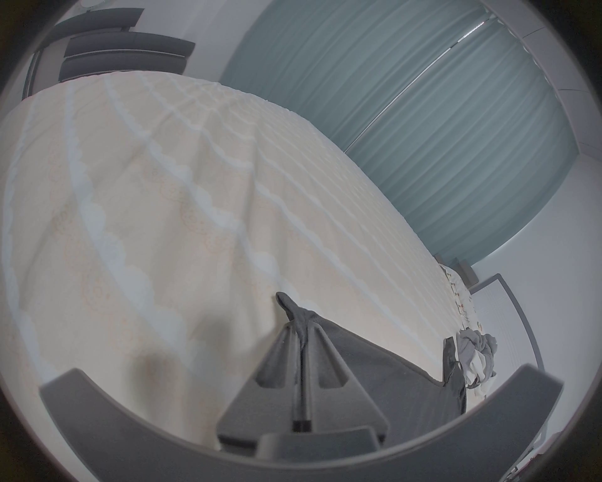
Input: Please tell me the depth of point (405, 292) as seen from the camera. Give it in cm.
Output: 27.9 centimeters
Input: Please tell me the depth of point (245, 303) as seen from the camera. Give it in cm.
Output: 9.8 centimeters
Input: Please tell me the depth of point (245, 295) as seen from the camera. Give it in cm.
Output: 10.1 centimeters
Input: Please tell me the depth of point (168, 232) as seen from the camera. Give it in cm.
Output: 8.8 centimeters
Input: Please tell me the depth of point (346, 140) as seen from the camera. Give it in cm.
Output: 118.4 centimeters
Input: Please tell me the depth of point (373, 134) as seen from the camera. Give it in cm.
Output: 108.5 centimeters
